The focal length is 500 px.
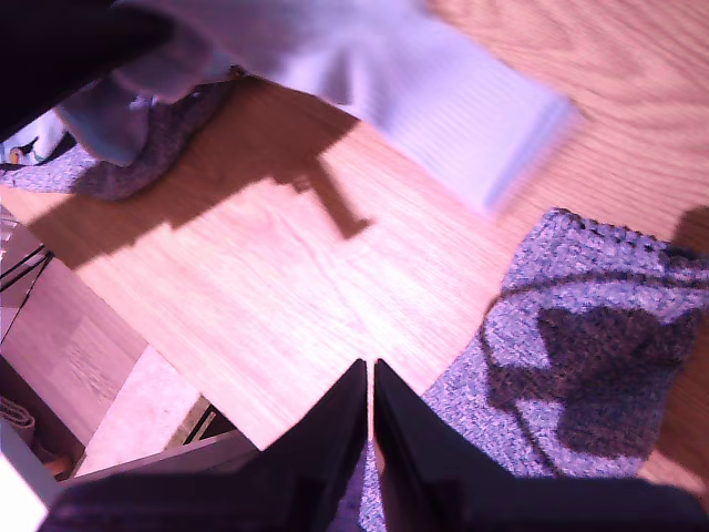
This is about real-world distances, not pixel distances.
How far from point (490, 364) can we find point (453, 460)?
17.7 centimetres

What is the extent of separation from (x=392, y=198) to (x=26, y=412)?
152.7cm

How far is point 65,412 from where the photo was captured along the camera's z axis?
1374mm

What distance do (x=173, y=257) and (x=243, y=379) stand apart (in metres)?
0.092

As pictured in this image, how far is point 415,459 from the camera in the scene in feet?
0.269

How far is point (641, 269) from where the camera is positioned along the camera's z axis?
216 mm

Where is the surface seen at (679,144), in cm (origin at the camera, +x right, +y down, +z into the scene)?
(15.0, -5.8, 23.7)

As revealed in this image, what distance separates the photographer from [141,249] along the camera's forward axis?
1.096 feet

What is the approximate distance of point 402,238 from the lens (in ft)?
0.905

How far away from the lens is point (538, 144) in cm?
25.7

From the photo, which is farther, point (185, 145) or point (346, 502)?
point (185, 145)

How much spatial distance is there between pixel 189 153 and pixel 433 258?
0.570ft

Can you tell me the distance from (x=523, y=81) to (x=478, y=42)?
33 millimetres

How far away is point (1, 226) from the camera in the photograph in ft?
3.982

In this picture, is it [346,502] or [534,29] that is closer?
[346,502]

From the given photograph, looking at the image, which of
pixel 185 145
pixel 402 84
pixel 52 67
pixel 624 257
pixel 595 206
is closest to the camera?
pixel 52 67

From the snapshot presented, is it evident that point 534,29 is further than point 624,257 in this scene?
Yes

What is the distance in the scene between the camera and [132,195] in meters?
0.338

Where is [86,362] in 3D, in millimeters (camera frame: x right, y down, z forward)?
(-737, 252, 1351)

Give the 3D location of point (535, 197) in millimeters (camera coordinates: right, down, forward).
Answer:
(89, -36, 257)

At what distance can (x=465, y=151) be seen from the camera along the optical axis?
26.6 cm

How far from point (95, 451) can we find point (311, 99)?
1.351 metres

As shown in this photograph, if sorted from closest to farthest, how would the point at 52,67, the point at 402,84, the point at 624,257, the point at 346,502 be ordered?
1. the point at 346,502
2. the point at 52,67
3. the point at 624,257
4. the point at 402,84
